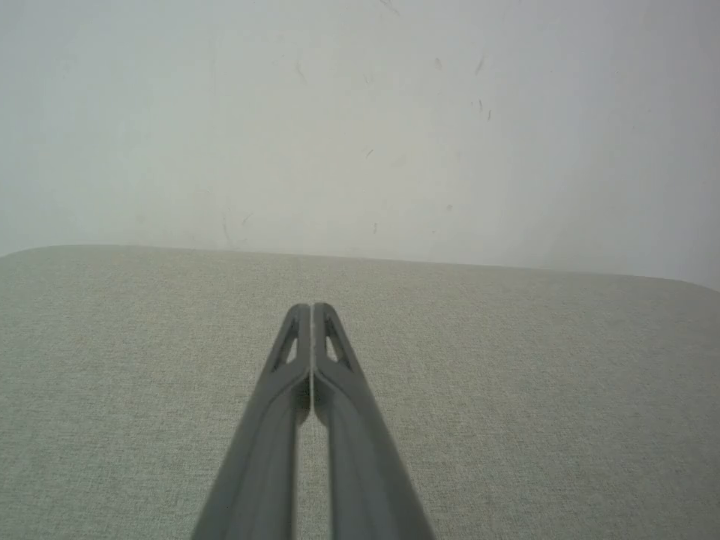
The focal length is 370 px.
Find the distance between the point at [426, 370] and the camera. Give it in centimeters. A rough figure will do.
30 centimeters
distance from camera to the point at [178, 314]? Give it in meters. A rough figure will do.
0.32 meters
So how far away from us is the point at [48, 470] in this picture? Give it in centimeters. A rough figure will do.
19 centimeters
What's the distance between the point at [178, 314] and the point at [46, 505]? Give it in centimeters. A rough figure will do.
18 centimeters
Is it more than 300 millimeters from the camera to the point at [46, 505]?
No
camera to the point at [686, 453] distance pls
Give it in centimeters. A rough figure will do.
26 centimeters
